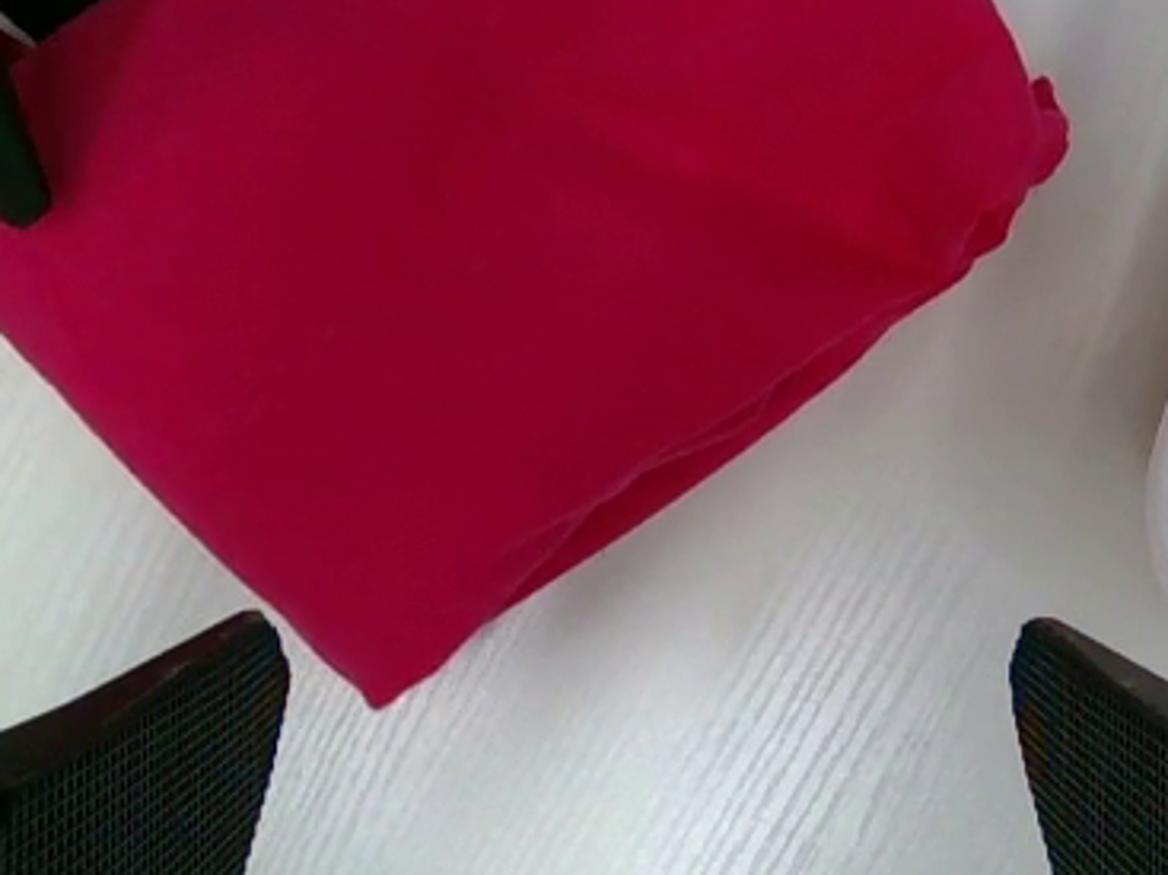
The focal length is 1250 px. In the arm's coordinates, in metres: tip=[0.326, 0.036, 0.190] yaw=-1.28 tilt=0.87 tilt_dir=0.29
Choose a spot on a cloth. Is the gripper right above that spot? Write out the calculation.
Cloth: at (526, 103)
Spot straight below the gripper: (649, 555)
Error right in the image: about -0.029 m
Error up in the image: about 0.104 m
Image right, in the arm's axes = (cos(yaw), sin(yaw)) = (cos(-1.28), sin(-1.28)) = (0.287, -0.958)
Image up, in the arm's axes = (-sin(yaw), cos(yaw)) = (0.958, 0.287)
Move = error right * image right + error up * image up = -0.029 * (0.287, -0.958) + 0.104 * (0.958, 0.287) = (0.091, 0.058) m
New position = tip + move = (0.326, 0.036) + (0.091, 0.058) = (0.417, 0.094) m
Distance to move = sqrt(0.091^2 + 0.058^2) = 0.108 m
Lined up (within 0.02 m)? 0.108 >= 0.02, so no
